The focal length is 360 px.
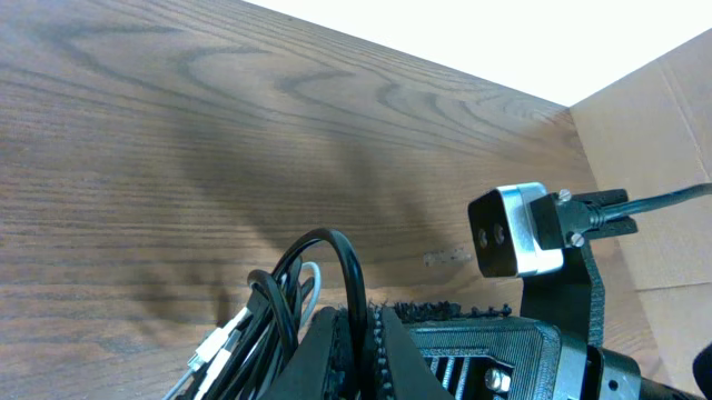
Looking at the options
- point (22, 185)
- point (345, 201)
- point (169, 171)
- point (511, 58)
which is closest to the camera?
point (22, 185)

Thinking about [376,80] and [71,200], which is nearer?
[71,200]

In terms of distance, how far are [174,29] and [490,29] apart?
16.60 inches

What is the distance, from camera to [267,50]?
396 millimetres

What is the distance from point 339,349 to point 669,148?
32.71 inches

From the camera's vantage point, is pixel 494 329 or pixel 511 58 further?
pixel 511 58

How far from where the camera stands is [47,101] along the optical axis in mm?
267

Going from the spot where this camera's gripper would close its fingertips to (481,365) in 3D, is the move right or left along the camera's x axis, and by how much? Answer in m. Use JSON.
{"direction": "right", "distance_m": 0.039}

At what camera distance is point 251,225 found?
1.061 feet

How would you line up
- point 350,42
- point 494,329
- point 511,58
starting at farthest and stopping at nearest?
1. point 511,58
2. point 350,42
3. point 494,329

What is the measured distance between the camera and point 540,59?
24.50 inches

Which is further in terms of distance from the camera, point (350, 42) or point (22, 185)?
point (350, 42)

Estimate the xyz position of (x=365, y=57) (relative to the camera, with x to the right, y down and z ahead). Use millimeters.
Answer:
(9, -192, 483)

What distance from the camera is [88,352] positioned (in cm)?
23.5

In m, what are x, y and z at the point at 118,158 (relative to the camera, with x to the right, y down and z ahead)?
(-0.189, -0.033, 0.281)

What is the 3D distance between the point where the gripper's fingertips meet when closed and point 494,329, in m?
0.047

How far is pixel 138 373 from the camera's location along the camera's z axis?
24.5 centimetres

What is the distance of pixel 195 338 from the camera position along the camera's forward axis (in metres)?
0.271

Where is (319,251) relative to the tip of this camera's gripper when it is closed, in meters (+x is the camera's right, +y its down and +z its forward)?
(-0.037, 0.016, 0.257)

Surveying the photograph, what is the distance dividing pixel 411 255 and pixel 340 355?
0.342 m

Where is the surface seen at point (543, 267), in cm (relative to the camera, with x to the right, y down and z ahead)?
(7.9, 2.9, 15.4)

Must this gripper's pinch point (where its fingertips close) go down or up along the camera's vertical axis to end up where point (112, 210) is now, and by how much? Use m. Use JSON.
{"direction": "up", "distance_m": 0.026}

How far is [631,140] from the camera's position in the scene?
0.712m

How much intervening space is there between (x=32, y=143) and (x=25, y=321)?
12.2 centimetres

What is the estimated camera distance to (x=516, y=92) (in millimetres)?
696

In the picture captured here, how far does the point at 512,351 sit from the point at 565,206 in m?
0.071

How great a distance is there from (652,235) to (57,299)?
34.72 inches
